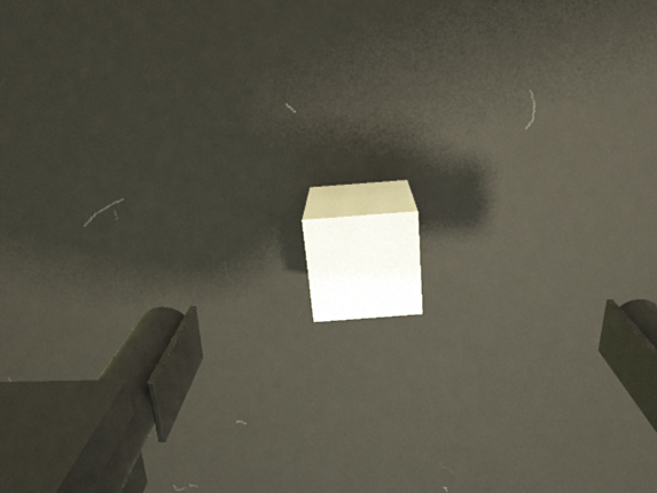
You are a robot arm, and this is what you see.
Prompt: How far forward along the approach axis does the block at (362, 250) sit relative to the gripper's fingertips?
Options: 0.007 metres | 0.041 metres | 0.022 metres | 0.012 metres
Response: 0.041 metres

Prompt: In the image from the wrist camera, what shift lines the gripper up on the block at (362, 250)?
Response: 0.009 metres left, then 0.004 metres up

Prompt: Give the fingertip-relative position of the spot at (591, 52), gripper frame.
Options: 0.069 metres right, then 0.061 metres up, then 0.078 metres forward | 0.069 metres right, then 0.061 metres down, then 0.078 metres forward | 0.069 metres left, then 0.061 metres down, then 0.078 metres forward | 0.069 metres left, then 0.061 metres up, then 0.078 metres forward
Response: 0.069 metres right, then 0.061 metres up, then 0.078 metres forward

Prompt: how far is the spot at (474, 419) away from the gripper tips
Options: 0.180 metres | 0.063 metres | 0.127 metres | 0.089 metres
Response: 0.127 metres

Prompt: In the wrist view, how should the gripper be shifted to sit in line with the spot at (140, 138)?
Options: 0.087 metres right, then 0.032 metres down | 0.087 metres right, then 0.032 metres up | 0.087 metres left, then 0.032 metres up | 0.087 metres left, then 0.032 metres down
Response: 0.087 metres left, then 0.032 metres up

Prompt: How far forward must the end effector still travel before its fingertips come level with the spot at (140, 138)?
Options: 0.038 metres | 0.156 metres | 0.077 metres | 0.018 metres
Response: 0.077 metres

